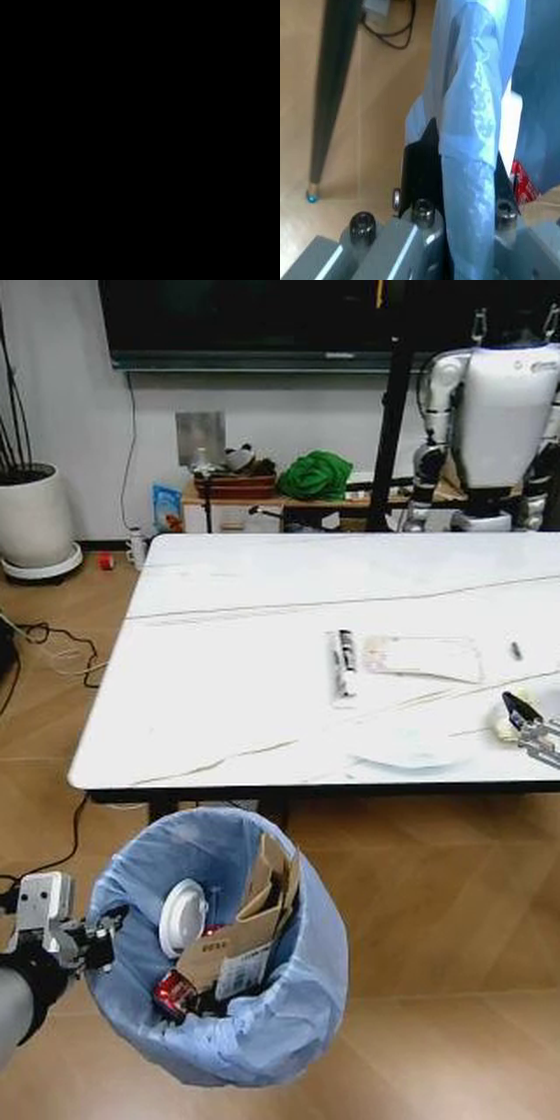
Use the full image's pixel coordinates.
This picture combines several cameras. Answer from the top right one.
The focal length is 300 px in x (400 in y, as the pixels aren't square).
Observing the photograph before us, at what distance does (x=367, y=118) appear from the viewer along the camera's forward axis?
85.3cm

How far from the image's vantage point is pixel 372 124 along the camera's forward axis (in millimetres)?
853

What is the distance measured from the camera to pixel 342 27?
1.178 ft

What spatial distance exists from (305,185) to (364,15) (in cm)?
43.2

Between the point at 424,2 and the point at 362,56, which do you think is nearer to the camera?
the point at 362,56

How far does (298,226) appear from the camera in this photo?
0.73 meters

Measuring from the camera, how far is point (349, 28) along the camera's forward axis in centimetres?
36.4

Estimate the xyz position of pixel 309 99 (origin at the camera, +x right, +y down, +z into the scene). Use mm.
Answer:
(-302, -83, 820)

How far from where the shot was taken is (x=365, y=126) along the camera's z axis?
0.85m

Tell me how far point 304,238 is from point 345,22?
0.50 metres

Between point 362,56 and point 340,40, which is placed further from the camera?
point 362,56

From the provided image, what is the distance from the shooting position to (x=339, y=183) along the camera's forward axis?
0.78 m

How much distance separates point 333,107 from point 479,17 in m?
0.40

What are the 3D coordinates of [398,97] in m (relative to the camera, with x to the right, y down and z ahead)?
(-0.066, -0.096, 0.900)

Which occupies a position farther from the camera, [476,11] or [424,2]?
[424,2]

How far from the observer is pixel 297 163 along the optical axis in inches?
30.20

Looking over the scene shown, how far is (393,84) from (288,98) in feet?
0.97
